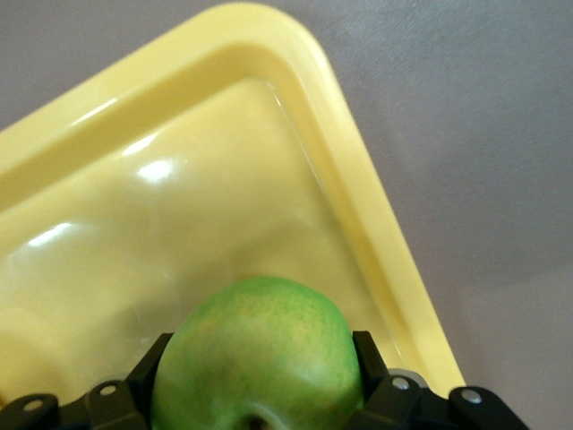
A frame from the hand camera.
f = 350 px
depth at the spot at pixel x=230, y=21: 13 centimeters.
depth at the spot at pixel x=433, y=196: 18 centimeters.
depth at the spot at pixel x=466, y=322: 20 centimeters.
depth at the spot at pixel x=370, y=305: 19 centimeters.
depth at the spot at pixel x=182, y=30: 13 centimeters.
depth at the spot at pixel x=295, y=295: 13 centimeters.
